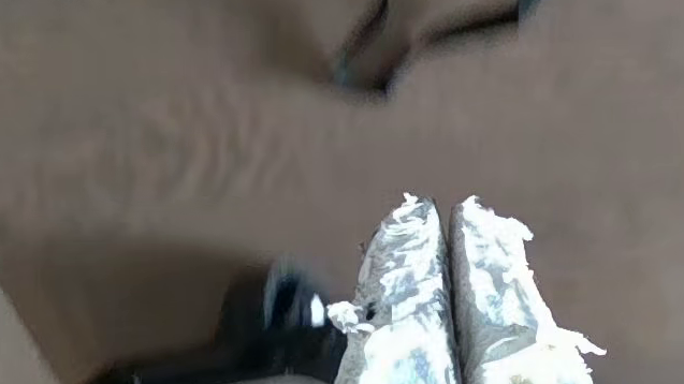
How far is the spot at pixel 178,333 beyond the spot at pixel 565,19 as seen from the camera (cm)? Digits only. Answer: 23.5
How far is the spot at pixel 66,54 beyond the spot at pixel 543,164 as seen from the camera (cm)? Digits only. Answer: 10.3
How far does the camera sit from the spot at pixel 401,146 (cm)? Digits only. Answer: 65.5
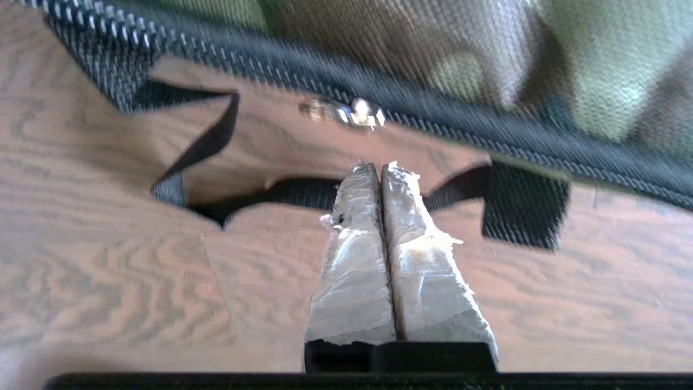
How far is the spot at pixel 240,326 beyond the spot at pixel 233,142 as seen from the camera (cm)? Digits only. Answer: 8.2
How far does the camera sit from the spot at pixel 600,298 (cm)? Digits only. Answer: 27.4
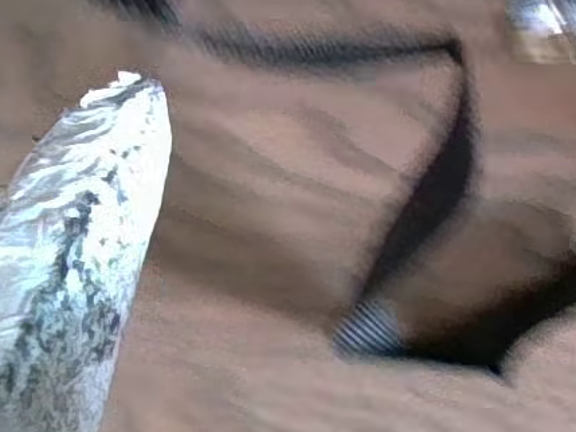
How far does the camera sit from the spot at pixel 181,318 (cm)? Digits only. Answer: 31.1
